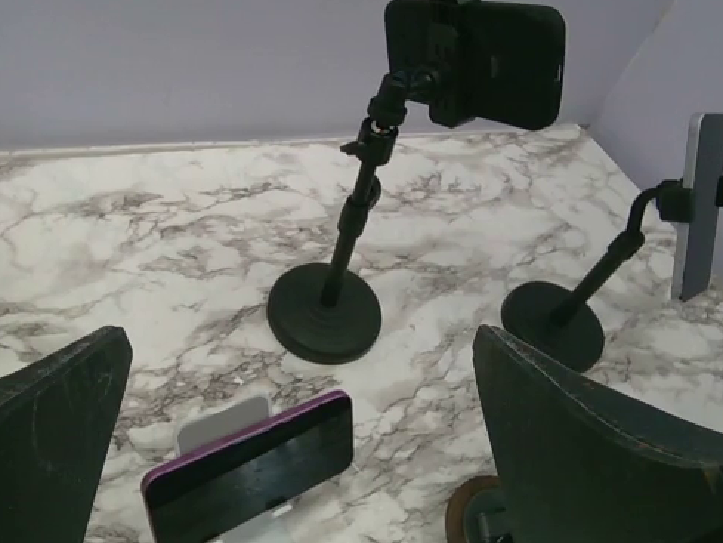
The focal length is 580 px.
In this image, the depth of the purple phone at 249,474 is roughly 36.9 cm.
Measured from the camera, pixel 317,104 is 71.6 cm away.
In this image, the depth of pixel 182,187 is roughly 62.9 cm.
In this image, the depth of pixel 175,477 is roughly 33.5 cm.
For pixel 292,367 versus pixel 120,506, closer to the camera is pixel 120,506.
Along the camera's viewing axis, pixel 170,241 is 57.7 cm out.
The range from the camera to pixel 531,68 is 36.4 cm.
